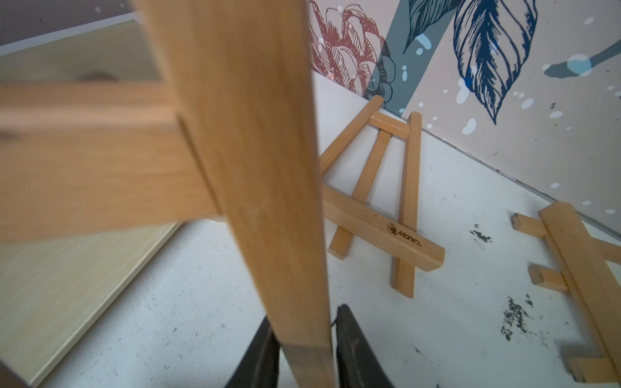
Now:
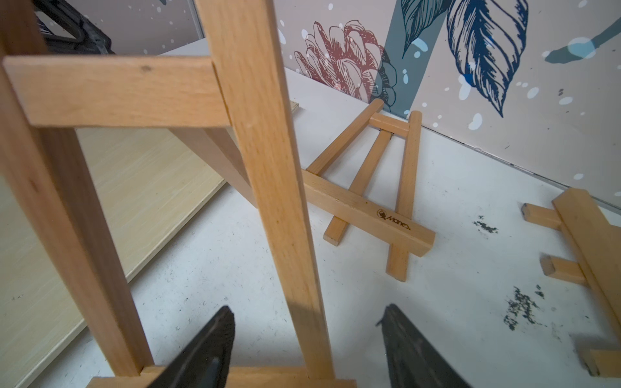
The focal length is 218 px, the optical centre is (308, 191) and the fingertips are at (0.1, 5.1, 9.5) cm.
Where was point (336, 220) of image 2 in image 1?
[341, 231]
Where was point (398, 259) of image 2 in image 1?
[405, 274]
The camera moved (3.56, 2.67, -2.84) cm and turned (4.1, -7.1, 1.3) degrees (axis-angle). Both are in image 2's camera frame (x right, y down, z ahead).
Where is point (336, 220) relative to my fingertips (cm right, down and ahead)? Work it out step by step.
Same point in image 1: (341, 231)
Lens distortion: small
With the camera's turn undone = (341, 231) rotated by (-4.1, 7.1, -1.3) degrees = (371, 248)
Disparity in x = 371 - 336 = 35 px
Pixels from centre = 371 - 308 = 63 px
Depth = (focal length · move right - pixels from centre · move ahead) / disparity = (218 · 3.56 - 63 · (-2.84)) / 35 = (776.08 - (-178.92)) / 35 = 955 / 35 = 27.3 cm
Right of the camera ≈ 3.5 cm
Down from the camera ≈ 3.3 cm
Offset = (right, down, depth) - fingertips = (3.5, 3.3, 27.3) - (0.1, 5.1, 9.5) = (3.4, -1.8, 17.8) cm
Would the fingertips close on that exact spot? no
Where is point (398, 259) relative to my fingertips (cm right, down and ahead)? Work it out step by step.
Same point in image 1: (405, 274)
Lens distortion: small
With the camera's turn undone = (405, 274) rotated by (-4.1, 7.1, -1.3) degrees = (446, 296)
Disparity in x = 446 - 398 = 48 px
Pixels from centre = 446 - 308 = 138 px
Depth = (focal length · move right - pixels from centre · move ahead) / disparity = (218 · 3.56 - 138 · (-2.84)) / 48 = (776.08 - (-391.92)) / 48 = 1168 / 48 = 24.3 cm
Right of the camera ≈ 10.1 cm
Down from the camera ≈ 7.1 cm
Offset = (right, down, depth) - fingertips = (10.1, 7.1, 24.3) - (0.1, 5.1, 9.5) = (10.0, 2.0, 14.8) cm
Would the fingertips close on that exact spot? no
